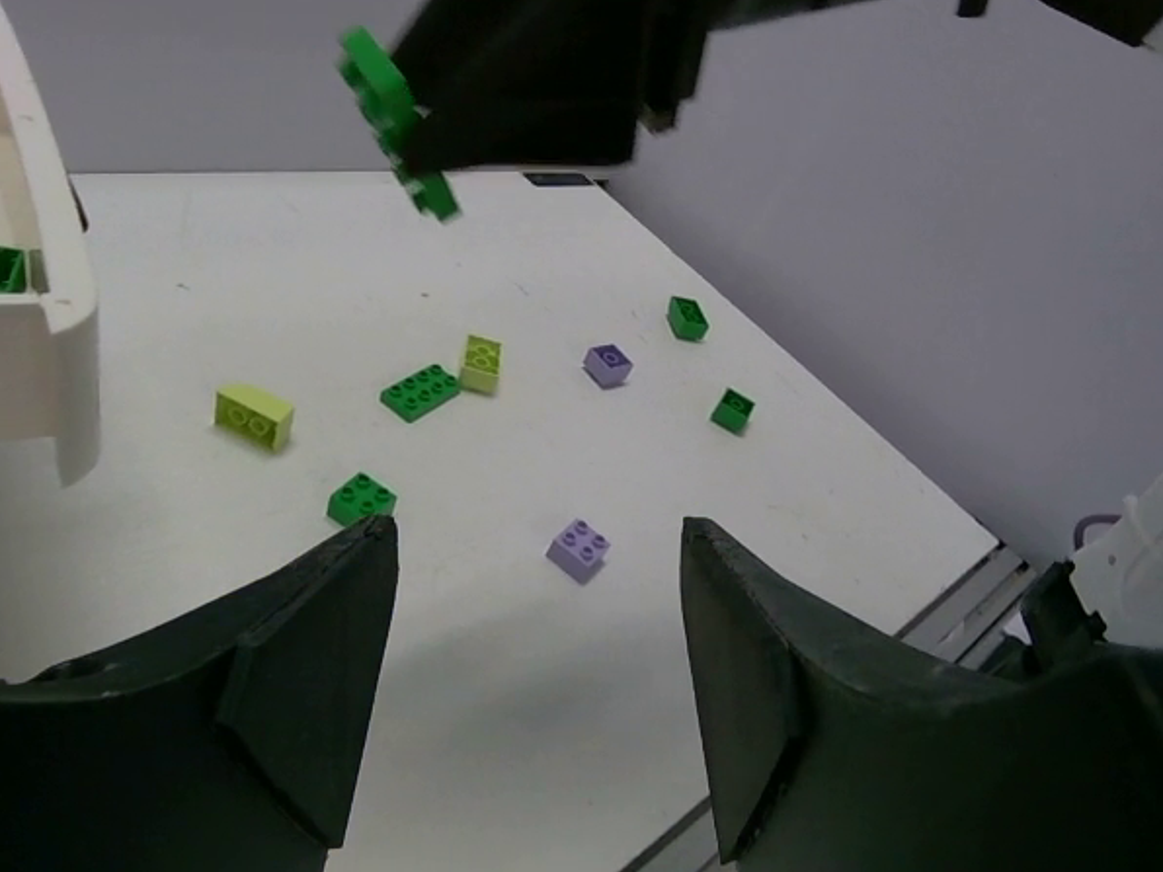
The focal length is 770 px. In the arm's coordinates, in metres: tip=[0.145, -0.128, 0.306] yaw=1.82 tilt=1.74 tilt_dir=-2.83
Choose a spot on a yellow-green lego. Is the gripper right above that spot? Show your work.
Yellow-green lego: pixel (254, 414)
Spot straight below the gripper: below the image
Error right in the image ≈ -0.118 m
Error up in the image ≈ 0.301 m
Image right, in the arm's axes = (cos(yaw), sin(yaw)) = (cos(1.82), sin(1.82)) = (-0.247, 0.969)
Image up, in the arm's axes = (-sin(yaw), cos(yaw)) = (-0.969, -0.247)
Move = error right · image right + error up · image up = -0.118 · (-0.247, 0.969) + 0.301 · (-0.969, -0.247) = (-0.263, -0.189) m
New position = tip + move = (0.145, -0.128) + (-0.263, -0.189) = (-0.118, -0.317) m
Distance to move = √((-0.263)² + (-0.189)²) = 0.324 m
Lined up (within 0.02 m)? 0.324 ≥ 0.02, so no
